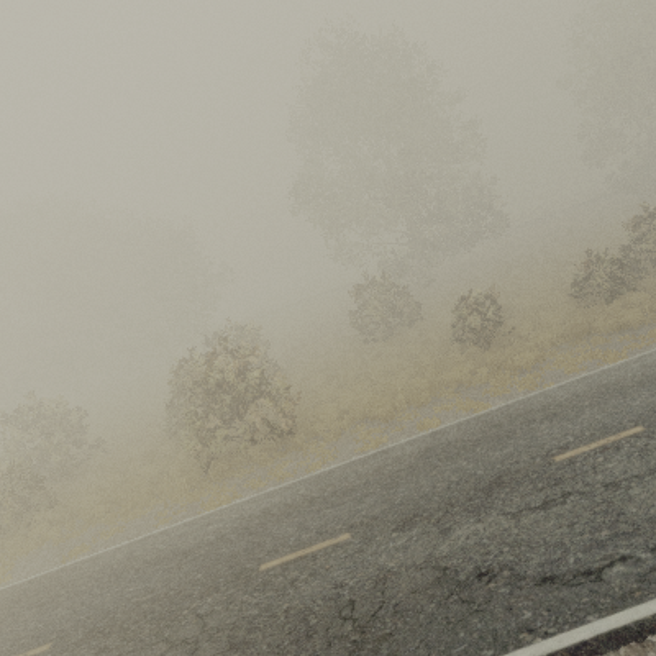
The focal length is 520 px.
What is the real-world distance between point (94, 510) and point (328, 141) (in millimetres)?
31131

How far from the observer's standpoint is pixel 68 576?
12.6m

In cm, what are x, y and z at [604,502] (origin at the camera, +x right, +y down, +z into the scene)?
(432, 273, 811)

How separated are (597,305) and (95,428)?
2534 centimetres

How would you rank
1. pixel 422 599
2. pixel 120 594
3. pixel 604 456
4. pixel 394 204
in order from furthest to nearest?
pixel 394 204 → pixel 120 594 → pixel 604 456 → pixel 422 599

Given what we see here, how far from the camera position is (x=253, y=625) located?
8327 millimetres

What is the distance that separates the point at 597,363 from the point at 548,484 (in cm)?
605

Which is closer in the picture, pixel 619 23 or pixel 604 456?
pixel 604 456

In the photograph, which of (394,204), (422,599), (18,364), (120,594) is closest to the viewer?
(422,599)

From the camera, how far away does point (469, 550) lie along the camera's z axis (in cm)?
819

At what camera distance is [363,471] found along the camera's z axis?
40.5 feet

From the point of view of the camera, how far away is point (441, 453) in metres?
11.7

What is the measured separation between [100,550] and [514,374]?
12.4m

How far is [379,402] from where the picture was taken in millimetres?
15892

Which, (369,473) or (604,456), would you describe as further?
(369,473)

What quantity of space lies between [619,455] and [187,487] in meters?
11.8

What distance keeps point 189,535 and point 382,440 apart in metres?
5.37

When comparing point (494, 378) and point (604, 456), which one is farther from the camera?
point (494, 378)

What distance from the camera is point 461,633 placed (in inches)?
267
